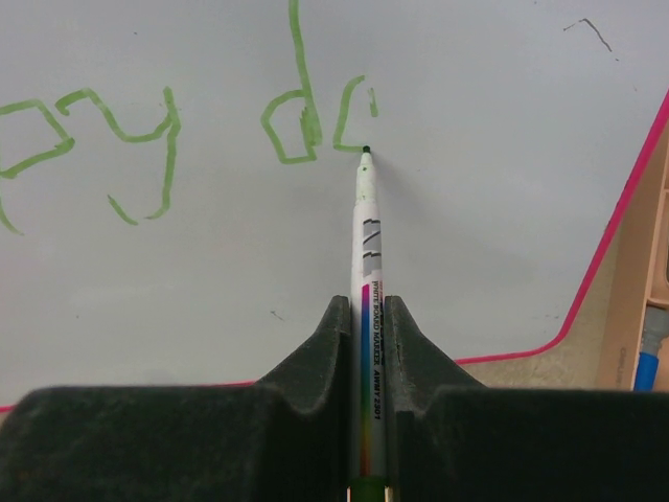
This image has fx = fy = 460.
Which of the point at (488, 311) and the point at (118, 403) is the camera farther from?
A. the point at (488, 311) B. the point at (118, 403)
A

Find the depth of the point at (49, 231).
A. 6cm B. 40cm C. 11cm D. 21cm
D

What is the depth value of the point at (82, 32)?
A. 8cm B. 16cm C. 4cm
B

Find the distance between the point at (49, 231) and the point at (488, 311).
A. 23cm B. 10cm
A

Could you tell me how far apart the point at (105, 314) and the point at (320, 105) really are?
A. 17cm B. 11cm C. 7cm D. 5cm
A

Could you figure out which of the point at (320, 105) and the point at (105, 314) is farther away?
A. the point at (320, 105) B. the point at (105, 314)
B

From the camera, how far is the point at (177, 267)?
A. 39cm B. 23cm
B

